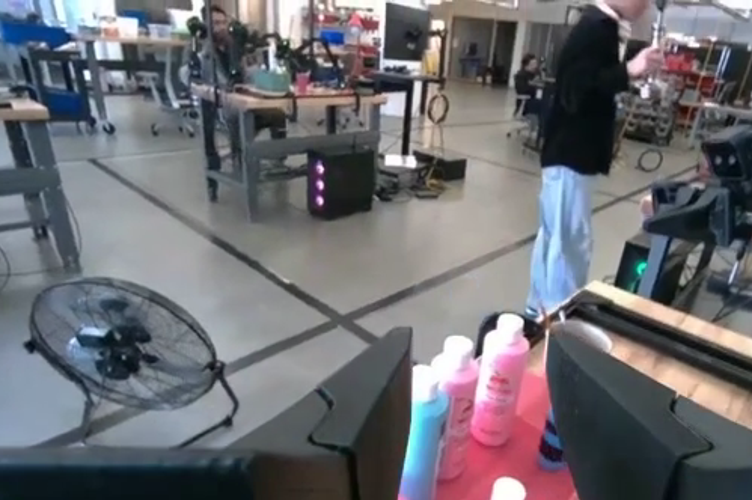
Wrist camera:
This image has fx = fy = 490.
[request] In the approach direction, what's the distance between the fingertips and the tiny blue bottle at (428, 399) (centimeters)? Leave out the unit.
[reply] 27
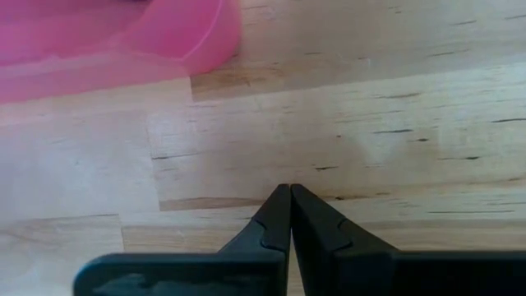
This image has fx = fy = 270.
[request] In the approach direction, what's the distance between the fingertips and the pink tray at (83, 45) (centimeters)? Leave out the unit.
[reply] 3
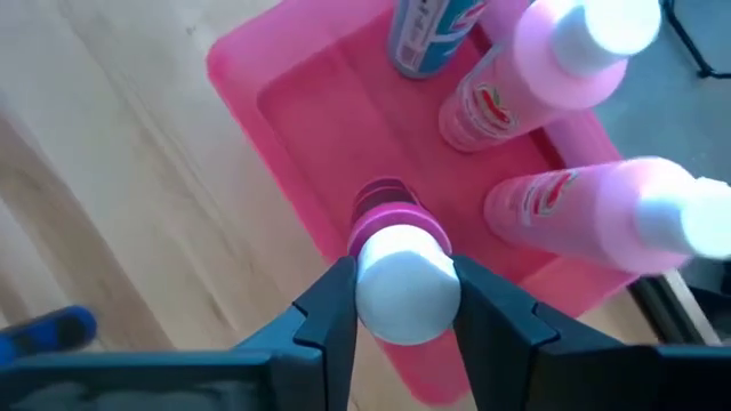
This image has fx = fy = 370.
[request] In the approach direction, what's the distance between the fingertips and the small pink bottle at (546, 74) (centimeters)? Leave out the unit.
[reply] 6
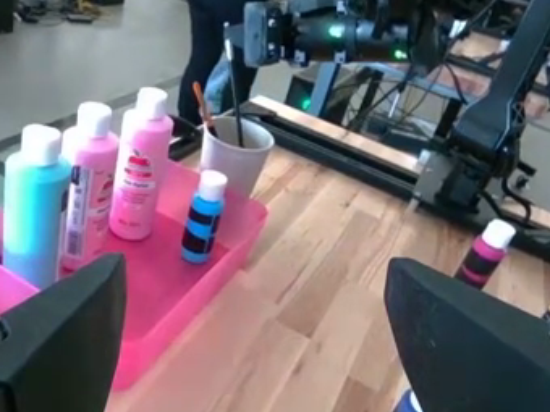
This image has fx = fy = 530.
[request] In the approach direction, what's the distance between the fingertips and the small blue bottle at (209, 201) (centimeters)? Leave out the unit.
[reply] 39
